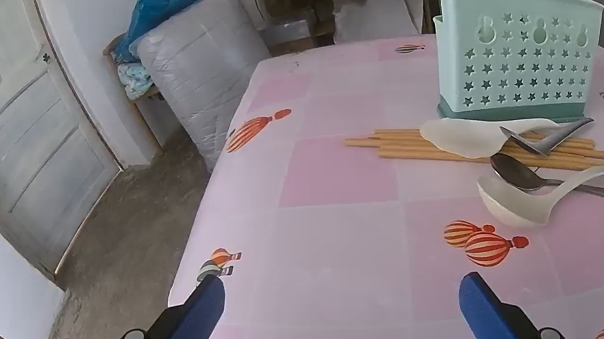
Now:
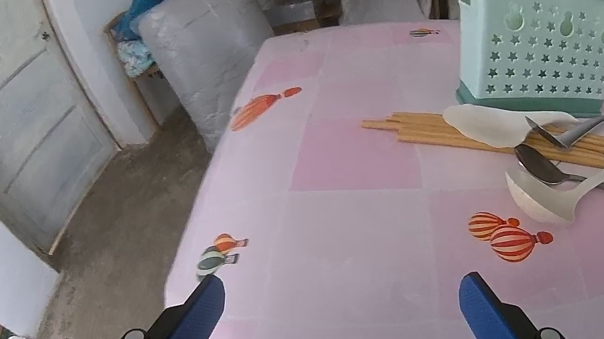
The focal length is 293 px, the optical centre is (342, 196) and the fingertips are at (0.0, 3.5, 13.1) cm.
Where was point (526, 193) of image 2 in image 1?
[496, 201]
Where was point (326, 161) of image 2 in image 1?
[312, 178]
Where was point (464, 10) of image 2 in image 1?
[438, 26]
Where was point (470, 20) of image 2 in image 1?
[443, 36]
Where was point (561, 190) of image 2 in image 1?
[537, 195]
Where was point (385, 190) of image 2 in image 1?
[365, 203]
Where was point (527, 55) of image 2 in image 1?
[502, 66]
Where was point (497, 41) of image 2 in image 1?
[471, 54]
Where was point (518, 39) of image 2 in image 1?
[491, 51]
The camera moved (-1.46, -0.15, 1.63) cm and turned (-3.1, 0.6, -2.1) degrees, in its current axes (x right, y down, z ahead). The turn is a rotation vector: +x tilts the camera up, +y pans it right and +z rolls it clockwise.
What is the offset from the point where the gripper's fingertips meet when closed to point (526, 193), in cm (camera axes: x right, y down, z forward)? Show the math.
Match in image 1: (496, 201)
Lens distortion: too large to triangulate
Depth ≈ 17.6 cm
Right of the camera ≈ 12.9 cm
Down from the camera ≈ -0.2 cm
From the fingertips = (right, down, depth) - fingertips = (12.9, -0.2, 17.6) - (0.0, 3.5, 13.1) = (12.9, -3.7, 4.5) cm
If I closed now, would that point be between the fingertips? no
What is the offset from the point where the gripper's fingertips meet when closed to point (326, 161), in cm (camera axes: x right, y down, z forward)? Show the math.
Match in image 1: (312, 178)
Lens distortion: small
Without the rotation = (312, 178) rotated by (3.1, -0.6, 2.1) degrees = (310, 161)
Disparity in x = 310 - 326 = -16 px
Pixels from centre = 310 - 342 = -32 px
Depth = (focal length * move right - pixels from centre * move ahead) / disparity = (293 * (-1.46) - (-32) * 1.63) / (-16) = (-427.78 - (-52.16)) / (-16) = -375.62 / (-16) = 23.5 cm
Right of the camera = (x - centre x) * depth / focal length = (326 - 342) * 23.5 / 293 = -1.3 cm
Down from the camera = (y - centre y) * depth / focal length = (161 - 196) * 23.5 / 293 = -2.8 cm
From the fingertips = (right, down, depth) - fingertips = (-1.3, -2.8, 23.5) - (0.0, 3.5, 13.1) = (-1.3, -6.3, 10.4) cm
If I closed now, would that point be between the fingertips? no
